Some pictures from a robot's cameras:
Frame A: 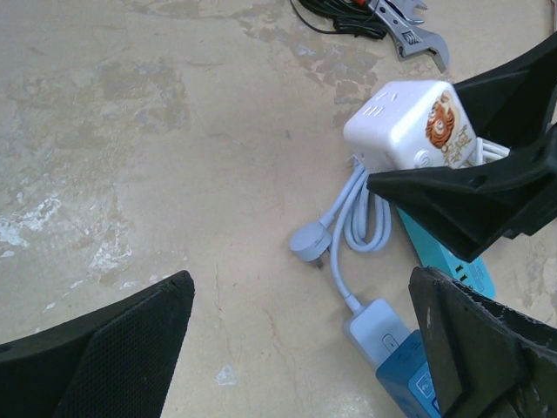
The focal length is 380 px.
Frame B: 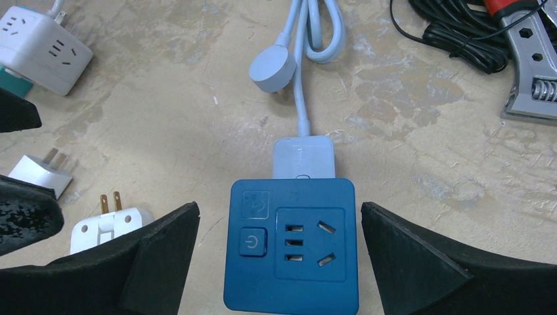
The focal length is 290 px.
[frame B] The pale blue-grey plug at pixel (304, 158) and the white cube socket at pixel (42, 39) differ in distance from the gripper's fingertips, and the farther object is the white cube socket.
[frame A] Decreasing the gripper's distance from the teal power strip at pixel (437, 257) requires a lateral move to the right.
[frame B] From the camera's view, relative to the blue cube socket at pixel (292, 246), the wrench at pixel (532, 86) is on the right.
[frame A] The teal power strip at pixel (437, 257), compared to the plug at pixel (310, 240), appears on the right side in the image.
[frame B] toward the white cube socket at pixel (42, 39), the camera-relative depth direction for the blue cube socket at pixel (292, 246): farther
